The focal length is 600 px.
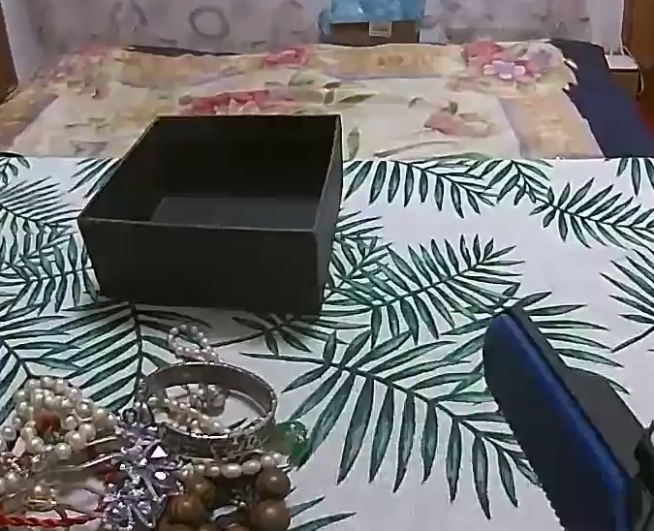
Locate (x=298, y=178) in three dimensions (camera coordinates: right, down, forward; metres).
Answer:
(-0.019, -0.058, 0.397)

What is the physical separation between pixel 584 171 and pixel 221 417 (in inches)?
12.21

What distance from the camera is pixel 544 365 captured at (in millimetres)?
95

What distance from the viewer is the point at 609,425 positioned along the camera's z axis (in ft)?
0.262

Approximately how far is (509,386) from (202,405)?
7.63 inches

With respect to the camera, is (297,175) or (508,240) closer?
(508,240)

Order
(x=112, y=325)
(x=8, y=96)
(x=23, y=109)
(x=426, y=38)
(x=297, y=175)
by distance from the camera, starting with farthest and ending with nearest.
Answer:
1. (x=426, y=38)
2. (x=8, y=96)
3. (x=23, y=109)
4. (x=297, y=175)
5. (x=112, y=325)

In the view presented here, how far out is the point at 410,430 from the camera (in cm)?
25.9

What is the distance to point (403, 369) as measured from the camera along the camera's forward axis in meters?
0.286

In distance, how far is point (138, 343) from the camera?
0.305 m

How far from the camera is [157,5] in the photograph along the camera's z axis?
6.725 ft

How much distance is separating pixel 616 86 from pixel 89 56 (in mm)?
1348

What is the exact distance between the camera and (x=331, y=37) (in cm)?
188.5

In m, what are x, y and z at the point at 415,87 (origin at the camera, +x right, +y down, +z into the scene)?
(0.201, -0.386, 1.275)

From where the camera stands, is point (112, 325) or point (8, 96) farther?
point (8, 96)

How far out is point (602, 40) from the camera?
2.028 m

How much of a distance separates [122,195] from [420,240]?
0.603 ft

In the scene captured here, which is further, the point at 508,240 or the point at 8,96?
the point at 8,96

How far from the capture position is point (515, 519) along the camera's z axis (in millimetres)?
219

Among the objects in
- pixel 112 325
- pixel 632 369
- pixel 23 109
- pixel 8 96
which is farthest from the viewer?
pixel 8 96

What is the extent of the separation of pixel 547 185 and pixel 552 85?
100.1 centimetres

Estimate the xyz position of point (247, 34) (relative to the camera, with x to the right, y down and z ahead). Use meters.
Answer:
(-0.290, -0.863, 2.109)

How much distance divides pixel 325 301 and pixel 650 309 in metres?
0.184
